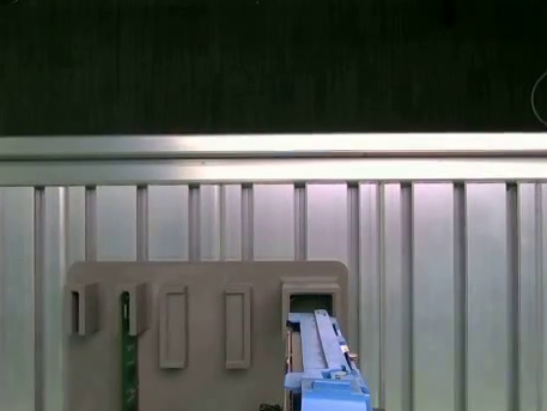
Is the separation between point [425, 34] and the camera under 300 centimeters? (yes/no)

Yes.

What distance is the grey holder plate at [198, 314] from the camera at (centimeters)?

About 34 centimeters.

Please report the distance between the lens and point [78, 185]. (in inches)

Depth: 14 inches.

